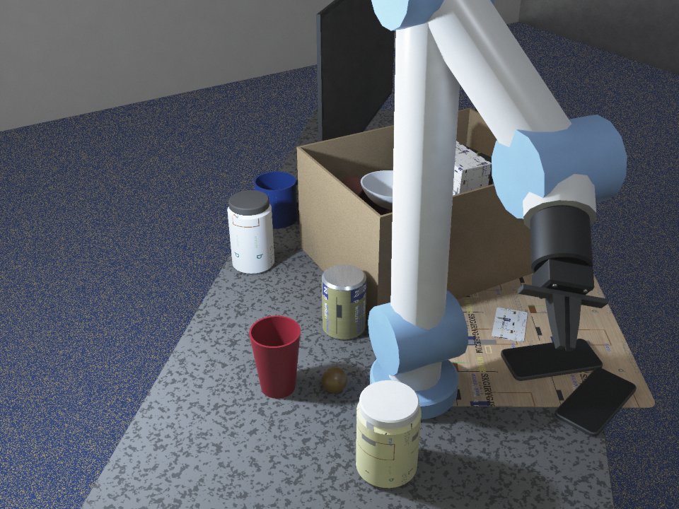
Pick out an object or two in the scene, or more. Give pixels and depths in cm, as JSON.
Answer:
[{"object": "phone", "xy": [549, 360], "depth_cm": 121.9}, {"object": "mug", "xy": [279, 198], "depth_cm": 155.0}]

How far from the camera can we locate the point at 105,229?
2804mm

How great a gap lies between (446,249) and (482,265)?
364 mm

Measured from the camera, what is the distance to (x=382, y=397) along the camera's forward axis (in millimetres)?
982

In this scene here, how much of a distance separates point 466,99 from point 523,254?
2.640 metres

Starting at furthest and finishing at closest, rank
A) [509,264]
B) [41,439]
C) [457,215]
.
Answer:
[41,439] > [509,264] > [457,215]

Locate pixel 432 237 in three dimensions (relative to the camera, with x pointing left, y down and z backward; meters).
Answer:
(-0.122, -0.022, -0.987)

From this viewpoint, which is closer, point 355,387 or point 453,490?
point 453,490

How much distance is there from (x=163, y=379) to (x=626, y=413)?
4.374 ft

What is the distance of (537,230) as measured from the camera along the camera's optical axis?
32.29 inches

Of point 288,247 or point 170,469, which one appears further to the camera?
point 288,247

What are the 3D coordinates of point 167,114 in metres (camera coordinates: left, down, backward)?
(0.851, -0.690, -3.730)

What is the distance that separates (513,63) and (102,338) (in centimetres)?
175.9

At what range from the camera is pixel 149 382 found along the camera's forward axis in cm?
210.3

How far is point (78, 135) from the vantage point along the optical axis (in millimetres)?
3523

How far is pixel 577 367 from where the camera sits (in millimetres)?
1206

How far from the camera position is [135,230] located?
279.9 cm

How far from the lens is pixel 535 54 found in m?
4.502
